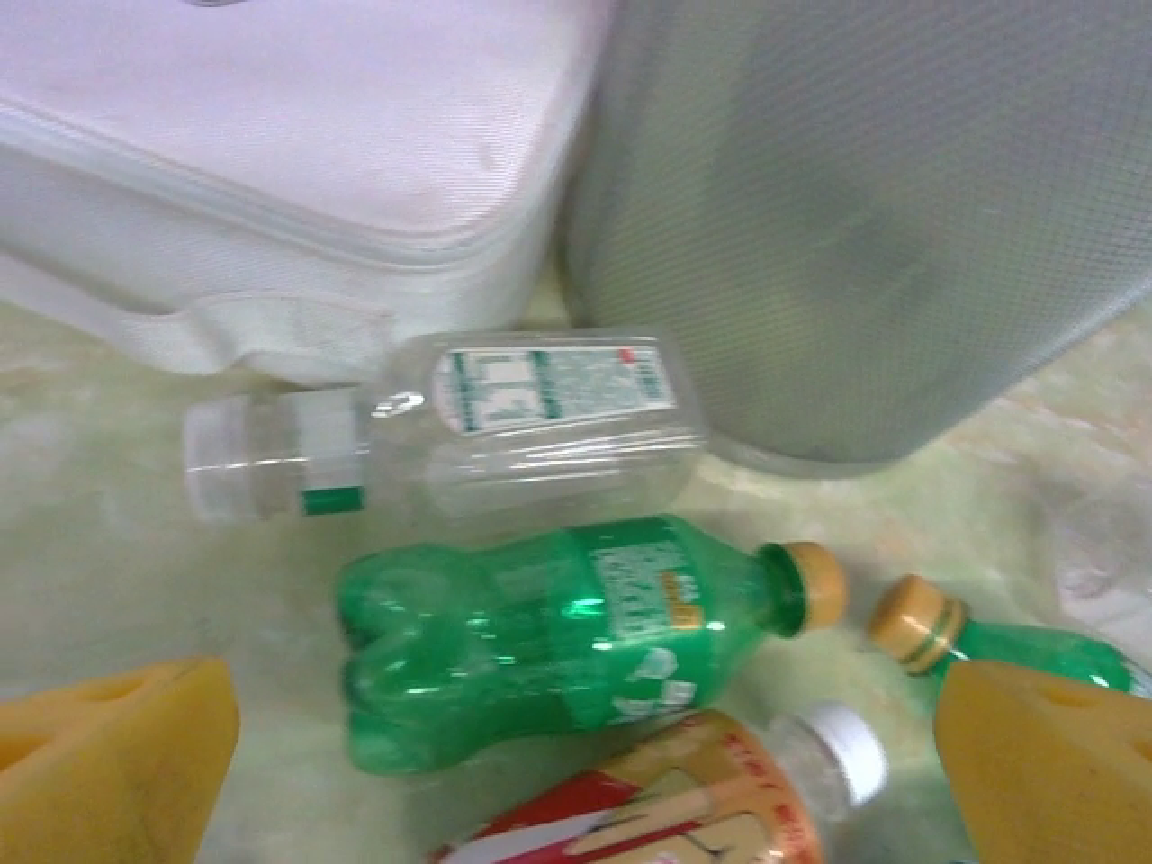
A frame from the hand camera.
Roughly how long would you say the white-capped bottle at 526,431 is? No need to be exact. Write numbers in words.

sixteen centimetres

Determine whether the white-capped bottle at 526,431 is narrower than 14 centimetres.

yes

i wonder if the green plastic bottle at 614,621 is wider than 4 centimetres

yes

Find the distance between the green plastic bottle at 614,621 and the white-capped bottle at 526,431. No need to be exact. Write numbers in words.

six centimetres

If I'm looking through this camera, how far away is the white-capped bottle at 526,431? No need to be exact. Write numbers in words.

twenty-two centimetres

